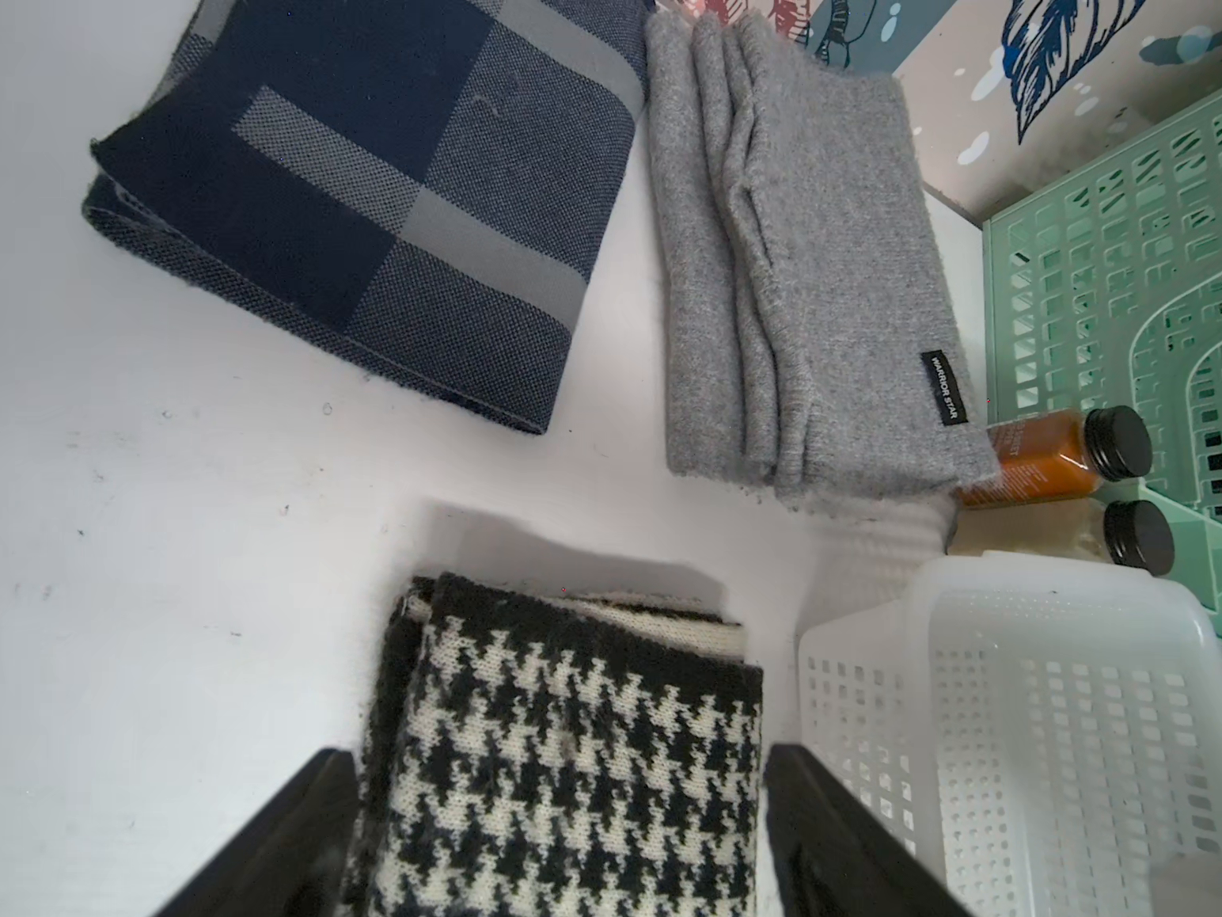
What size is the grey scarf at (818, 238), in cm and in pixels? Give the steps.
Actual size ≈ 29.3 cm
Opposite edges: (806, 49), (835, 494)
Apparent size = √((835 - 806)² + (494 - 49)²) = 446 px
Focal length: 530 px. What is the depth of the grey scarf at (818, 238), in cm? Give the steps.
Distance from the camera = focal length · actual size / apparent size = 530 · 29.3 / 446 = 34.8 cm
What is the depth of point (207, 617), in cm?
22.3
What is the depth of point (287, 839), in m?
0.073
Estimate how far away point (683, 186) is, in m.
0.328
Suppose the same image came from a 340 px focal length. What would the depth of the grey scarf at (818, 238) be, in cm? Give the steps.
Distance from the camera = focal length · actual size / apparent size = 340 · 29.3 / 446 = 22.3 cm
